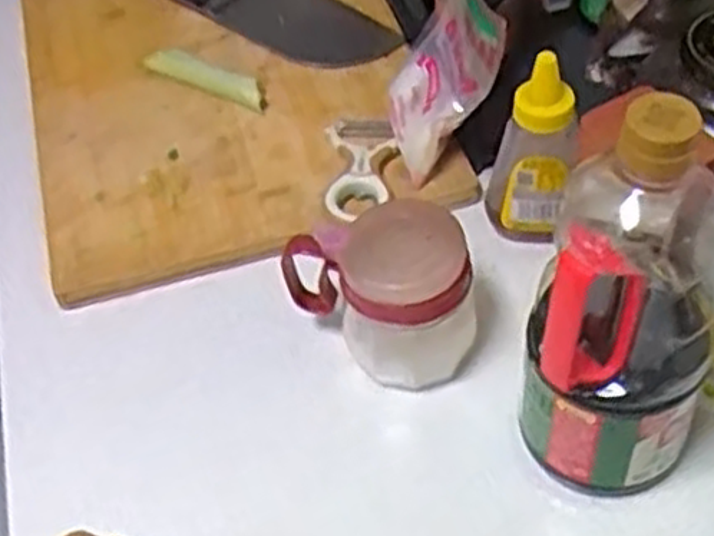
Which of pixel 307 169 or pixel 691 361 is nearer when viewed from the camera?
pixel 691 361

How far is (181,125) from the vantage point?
2.739 feet

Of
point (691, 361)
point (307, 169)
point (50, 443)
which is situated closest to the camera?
point (691, 361)

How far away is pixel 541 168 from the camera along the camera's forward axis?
0.687 m

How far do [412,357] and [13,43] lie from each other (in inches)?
20.62

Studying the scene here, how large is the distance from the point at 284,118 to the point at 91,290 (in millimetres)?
212

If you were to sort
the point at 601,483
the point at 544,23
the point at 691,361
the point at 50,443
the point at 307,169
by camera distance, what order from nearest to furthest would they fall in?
the point at 691,361 < the point at 601,483 < the point at 50,443 < the point at 307,169 < the point at 544,23

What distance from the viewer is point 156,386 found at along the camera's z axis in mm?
704

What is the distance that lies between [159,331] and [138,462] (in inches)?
3.79

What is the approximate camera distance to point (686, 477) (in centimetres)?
61.0

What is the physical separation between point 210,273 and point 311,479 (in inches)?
7.10

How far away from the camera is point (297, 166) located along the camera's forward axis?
2.560ft

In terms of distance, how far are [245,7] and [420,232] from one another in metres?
0.397

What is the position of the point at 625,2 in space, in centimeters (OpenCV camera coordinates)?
(19.8, -19.6, 73.6)

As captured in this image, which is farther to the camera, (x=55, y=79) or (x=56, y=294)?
(x=55, y=79)

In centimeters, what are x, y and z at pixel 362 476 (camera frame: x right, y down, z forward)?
(0.3, 13.2, 64.5)

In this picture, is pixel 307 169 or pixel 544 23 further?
pixel 544 23

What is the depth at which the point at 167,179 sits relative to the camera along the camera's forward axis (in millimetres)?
800

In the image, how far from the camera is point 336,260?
62.2 centimetres

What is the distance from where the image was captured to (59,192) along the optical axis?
2.606 feet

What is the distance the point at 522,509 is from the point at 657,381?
0.141 m

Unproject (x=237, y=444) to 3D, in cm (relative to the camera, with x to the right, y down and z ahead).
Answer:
(-7.8, 11.6, 67.0)

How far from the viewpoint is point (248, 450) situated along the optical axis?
0.667 meters
